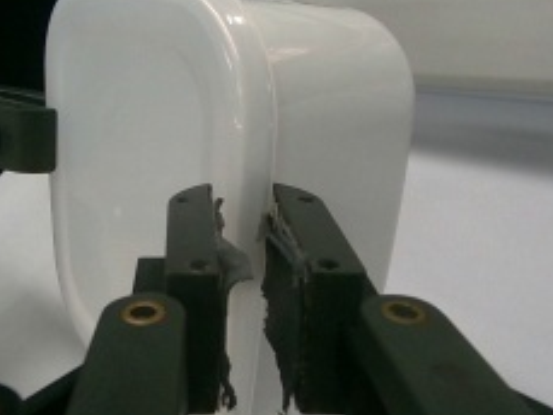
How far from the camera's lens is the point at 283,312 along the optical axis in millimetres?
88

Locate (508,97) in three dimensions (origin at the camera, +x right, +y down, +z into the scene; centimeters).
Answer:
(11.8, -5.7, 28.9)

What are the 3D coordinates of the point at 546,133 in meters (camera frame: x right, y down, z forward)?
(0.126, -0.035, 0.269)

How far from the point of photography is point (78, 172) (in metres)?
0.186

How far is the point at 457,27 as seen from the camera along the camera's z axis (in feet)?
1.065

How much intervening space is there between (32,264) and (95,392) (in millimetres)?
353

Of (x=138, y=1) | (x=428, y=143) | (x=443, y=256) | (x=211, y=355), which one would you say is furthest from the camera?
(x=428, y=143)

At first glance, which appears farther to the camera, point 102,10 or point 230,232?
point 102,10

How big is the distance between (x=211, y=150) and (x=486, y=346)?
0.488 feet

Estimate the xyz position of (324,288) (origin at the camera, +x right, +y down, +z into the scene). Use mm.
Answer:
(7, 12, 77)

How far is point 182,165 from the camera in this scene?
14.6cm

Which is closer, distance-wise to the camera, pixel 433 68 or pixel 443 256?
pixel 443 256

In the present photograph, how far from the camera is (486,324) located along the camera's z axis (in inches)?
8.74

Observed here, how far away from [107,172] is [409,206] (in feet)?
0.517

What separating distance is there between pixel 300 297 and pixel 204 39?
67 millimetres

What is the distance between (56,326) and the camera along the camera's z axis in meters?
0.314

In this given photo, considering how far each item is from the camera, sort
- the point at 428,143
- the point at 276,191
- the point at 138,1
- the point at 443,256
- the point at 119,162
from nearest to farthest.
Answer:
the point at 276,191 → the point at 138,1 → the point at 119,162 → the point at 443,256 → the point at 428,143

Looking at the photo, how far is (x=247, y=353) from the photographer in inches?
4.47

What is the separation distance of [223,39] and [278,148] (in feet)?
0.096

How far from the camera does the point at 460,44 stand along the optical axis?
0.313 meters

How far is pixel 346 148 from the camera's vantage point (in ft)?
0.500

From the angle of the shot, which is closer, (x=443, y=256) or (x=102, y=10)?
(x=102, y=10)

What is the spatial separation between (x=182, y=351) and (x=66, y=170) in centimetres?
15.0
